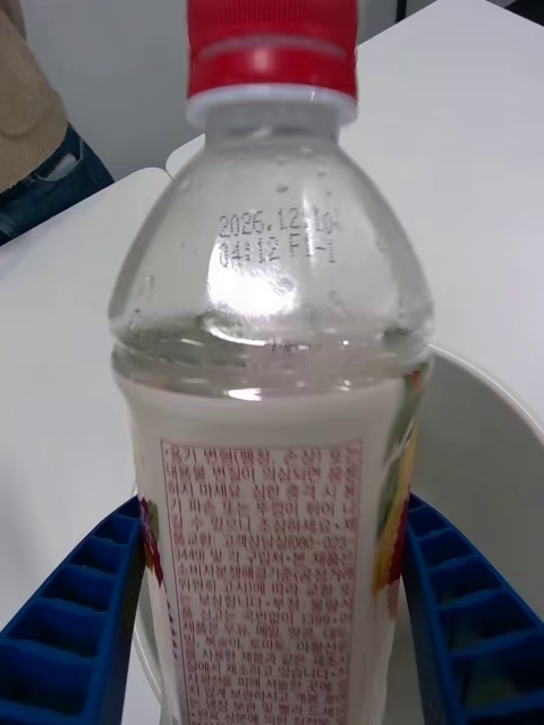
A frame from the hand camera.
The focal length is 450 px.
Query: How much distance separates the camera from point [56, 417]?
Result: 51 centimeters.
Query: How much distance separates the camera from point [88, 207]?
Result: 66 centimeters.
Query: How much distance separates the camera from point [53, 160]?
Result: 63 centimeters.
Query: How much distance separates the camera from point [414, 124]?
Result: 63 centimeters.
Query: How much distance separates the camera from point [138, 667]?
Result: 38 centimeters.
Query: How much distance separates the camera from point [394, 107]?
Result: 65 centimeters.
